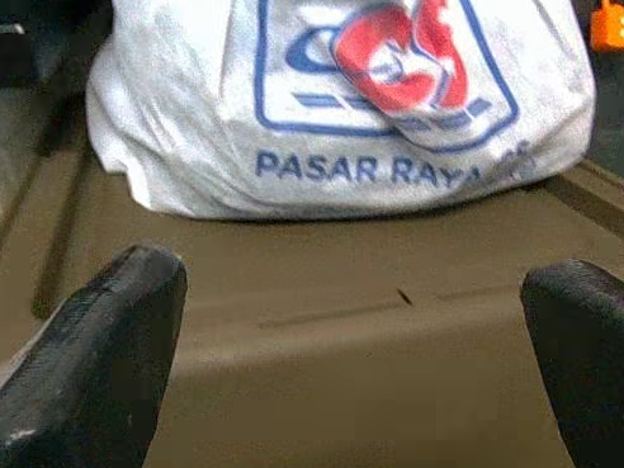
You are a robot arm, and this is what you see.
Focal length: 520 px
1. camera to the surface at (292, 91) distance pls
27.8 cm
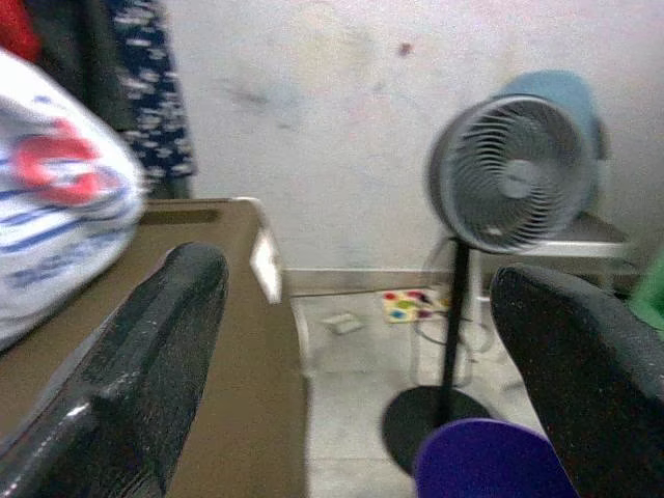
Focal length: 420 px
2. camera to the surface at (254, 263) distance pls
39.8 cm
